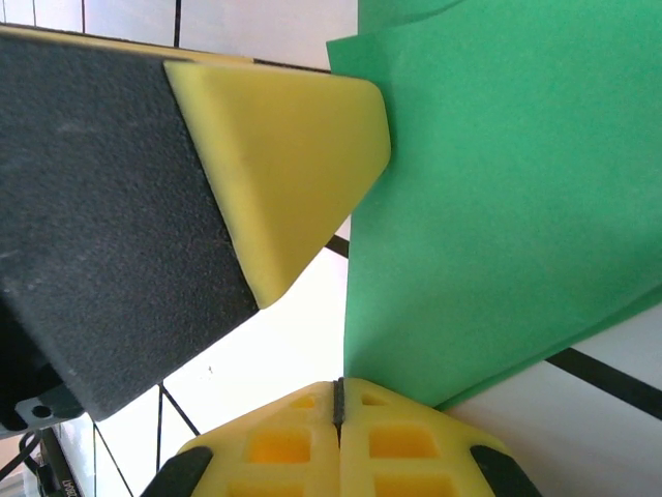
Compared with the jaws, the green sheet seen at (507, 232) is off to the right.
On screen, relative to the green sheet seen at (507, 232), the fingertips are lower.
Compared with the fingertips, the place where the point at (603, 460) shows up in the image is lower.
